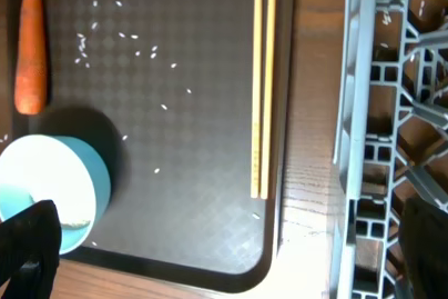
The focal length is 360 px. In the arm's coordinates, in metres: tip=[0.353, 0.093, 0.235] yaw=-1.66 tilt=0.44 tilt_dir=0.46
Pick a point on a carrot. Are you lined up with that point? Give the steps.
Carrot: at (30, 80)
Spot straight below the gripper: (296, 120)
Offset right in the image ≈ -0.268 m
Offset up in the image ≈ 0.033 m
Image right, in the arm's axes = (cos(yaw), sin(yaw)) = (cos(-1.66), sin(-1.66)) = (-0.089, -0.996)
Image up, in the arm's axes = (-sin(yaw), cos(yaw)) = (0.996, -0.089)
Move = offset right × image right + offset up × image up = -0.268 × (-0.089, -0.996) + 0.033 × (0.996, -0.089) = (0.057, 0.264) m
Target = tip + move = (0.353, 0.093) + (0.057, 0.264) = (0.410, 0.357) m
Distance to move = √(0.057² + 0.264²) = 0.270 m
Lined up (within 0.02 m)? 0.270 ≥ 0.02, so no
